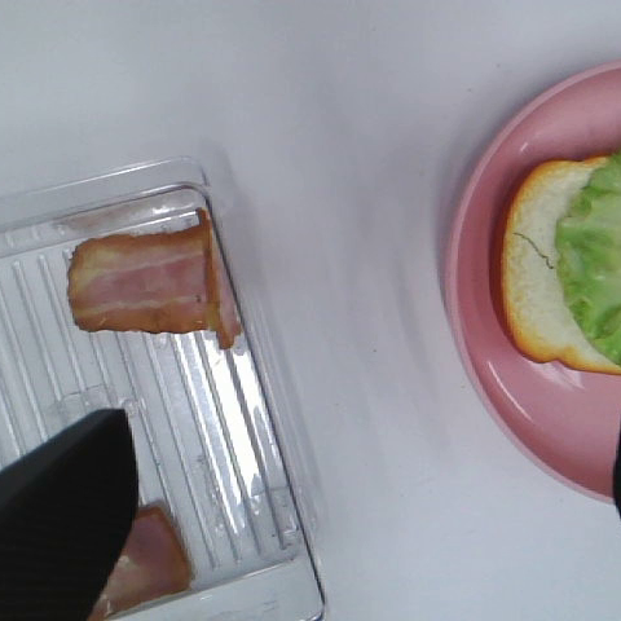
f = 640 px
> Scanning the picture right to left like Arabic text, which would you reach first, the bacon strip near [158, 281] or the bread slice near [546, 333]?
the bread slice
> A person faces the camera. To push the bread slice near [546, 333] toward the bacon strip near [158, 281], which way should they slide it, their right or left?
right
